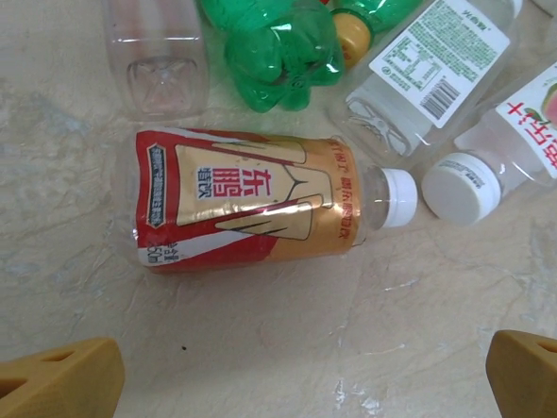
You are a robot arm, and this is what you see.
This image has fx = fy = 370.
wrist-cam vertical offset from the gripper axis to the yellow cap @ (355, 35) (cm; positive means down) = -7.3
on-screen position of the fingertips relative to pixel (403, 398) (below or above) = above
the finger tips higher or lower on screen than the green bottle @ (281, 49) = lower
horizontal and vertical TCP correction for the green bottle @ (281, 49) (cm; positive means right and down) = (-1.0, -6.7)
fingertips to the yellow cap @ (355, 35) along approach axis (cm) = 16.8
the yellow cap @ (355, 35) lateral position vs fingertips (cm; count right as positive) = +3.1
